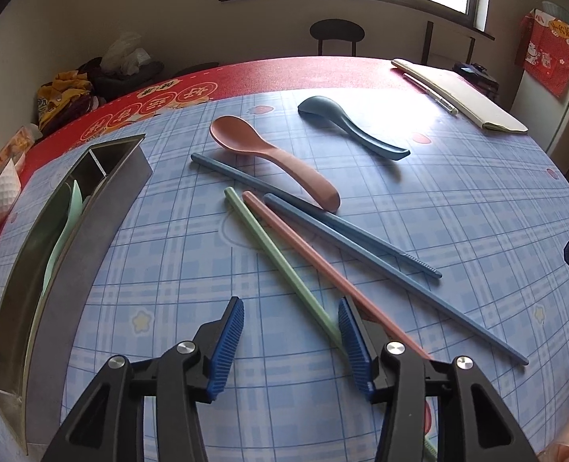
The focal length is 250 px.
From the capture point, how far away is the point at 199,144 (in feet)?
0.758

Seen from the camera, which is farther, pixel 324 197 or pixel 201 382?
pixel 324 197

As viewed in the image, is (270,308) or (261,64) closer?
(270,308)

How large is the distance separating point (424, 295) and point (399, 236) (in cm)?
4.4

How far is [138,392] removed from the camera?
2.39 inches

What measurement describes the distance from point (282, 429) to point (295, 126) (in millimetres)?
253

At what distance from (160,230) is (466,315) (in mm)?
220

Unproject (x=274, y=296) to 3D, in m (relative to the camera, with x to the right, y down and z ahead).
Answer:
(-0.006, 0.036, 0.134)

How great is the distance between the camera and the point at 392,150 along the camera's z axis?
18.7cm

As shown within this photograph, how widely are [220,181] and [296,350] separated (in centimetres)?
14.1

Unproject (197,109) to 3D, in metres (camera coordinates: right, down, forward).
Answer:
(-0.118, -0.165, 0.288)

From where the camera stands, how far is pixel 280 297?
13.4 cm

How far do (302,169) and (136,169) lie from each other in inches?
5.73

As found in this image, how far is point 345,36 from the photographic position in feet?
2.683

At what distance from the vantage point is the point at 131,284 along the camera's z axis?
5.62 inches

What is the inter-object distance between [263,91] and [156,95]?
0.750 feet

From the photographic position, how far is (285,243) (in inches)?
6.06

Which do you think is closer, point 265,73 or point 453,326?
point 453,326

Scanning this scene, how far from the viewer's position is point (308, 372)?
0.108 metres

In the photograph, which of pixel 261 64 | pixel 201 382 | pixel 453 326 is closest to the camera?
pixel 201 382

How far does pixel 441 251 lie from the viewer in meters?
0.141

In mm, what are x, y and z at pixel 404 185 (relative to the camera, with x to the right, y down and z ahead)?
(96, -38, 179)

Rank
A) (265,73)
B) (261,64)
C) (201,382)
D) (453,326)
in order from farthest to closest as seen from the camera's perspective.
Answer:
(261,64) → (265,73) → (453,326) → (201,382)
